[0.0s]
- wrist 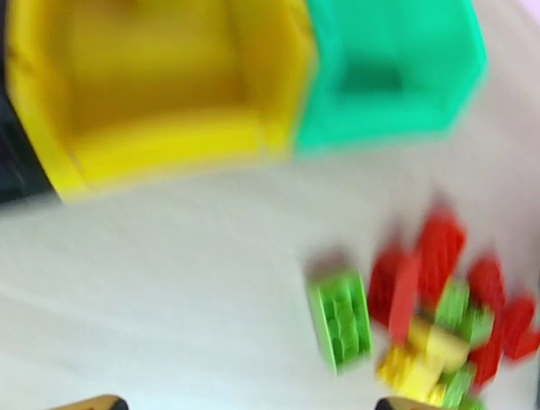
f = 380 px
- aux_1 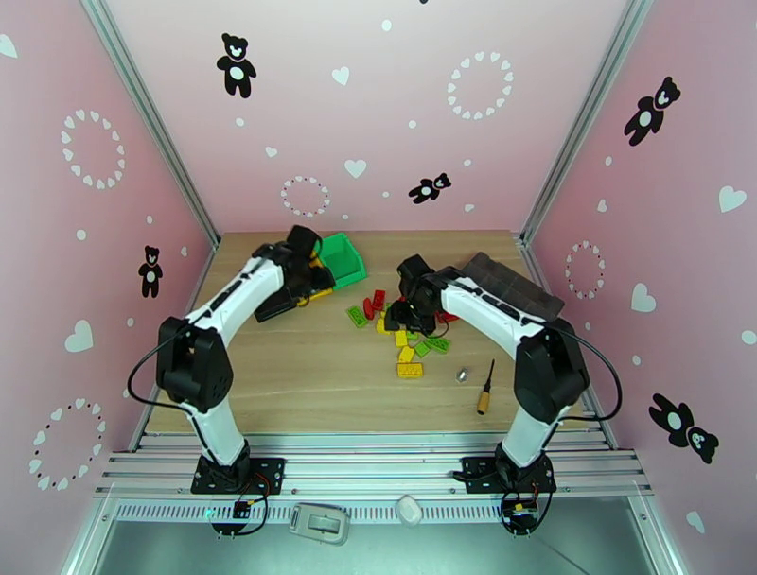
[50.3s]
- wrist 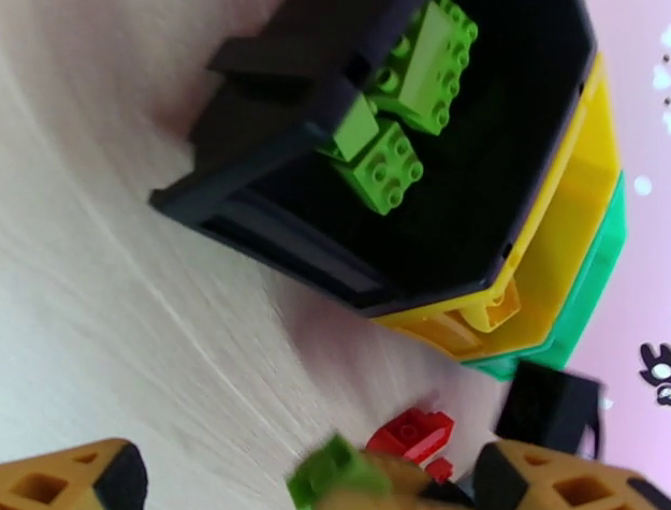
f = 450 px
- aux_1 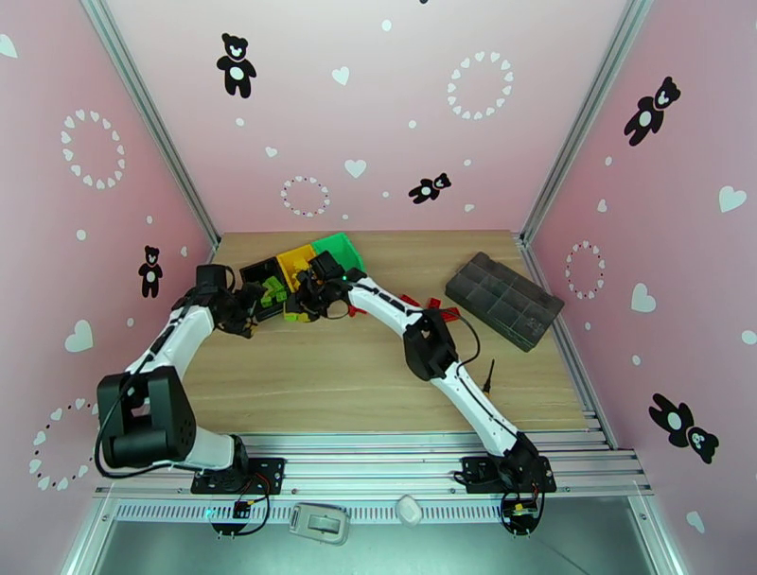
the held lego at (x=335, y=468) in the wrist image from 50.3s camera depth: 15.0 cm.
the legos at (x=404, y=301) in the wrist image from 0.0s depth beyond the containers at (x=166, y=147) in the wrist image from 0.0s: 6.5 cm.
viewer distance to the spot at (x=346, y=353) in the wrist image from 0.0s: 23.9 cm.
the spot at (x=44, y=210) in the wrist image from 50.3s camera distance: 13.1 cm.
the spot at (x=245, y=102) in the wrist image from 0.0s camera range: 21.0 cm.
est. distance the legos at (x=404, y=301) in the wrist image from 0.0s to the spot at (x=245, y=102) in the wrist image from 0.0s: 16.2 cm.
